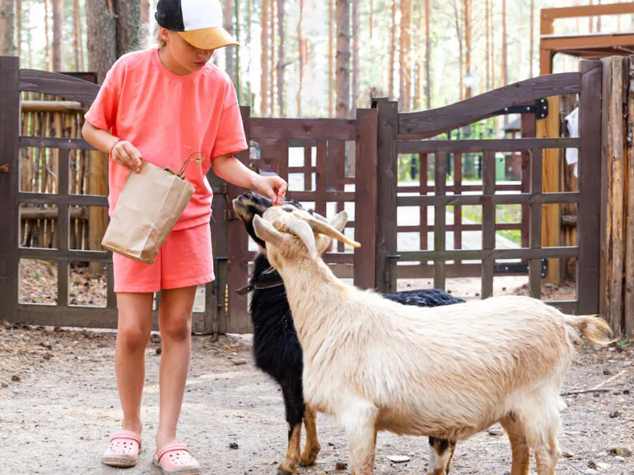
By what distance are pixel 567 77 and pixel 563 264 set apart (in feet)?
11.1

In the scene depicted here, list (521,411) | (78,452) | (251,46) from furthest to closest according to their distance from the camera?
1. (251,46)
2. (78,452)
3. (521,411)

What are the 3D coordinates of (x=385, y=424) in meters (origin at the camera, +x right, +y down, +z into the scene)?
(0.27, 0.73, 3.22)

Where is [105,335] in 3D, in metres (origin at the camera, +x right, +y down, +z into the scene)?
(-1.90, 0.88, 7.29)

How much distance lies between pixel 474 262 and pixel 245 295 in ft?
14.9

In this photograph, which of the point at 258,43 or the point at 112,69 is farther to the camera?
the point at 258,43

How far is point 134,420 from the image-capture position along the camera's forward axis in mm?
4018

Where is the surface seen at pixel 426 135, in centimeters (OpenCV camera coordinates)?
(148, -138, 1115)

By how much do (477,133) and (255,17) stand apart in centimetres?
3239

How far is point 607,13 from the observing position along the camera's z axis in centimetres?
1234

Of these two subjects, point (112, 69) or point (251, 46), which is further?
point (251, 46)

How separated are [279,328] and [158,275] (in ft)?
2.35

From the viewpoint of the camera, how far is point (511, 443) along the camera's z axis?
3.51 meters

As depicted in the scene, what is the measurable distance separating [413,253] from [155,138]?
3.66 m

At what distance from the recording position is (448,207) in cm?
1888

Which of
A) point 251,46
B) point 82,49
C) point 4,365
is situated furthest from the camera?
point 251,46

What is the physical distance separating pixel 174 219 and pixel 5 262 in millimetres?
3999

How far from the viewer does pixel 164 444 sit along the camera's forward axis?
3.88m

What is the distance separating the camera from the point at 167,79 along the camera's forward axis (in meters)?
3.71

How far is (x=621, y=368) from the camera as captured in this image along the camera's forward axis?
248 inches

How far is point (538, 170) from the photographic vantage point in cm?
711

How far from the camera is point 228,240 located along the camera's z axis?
6.97m

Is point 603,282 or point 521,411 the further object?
point 603,282
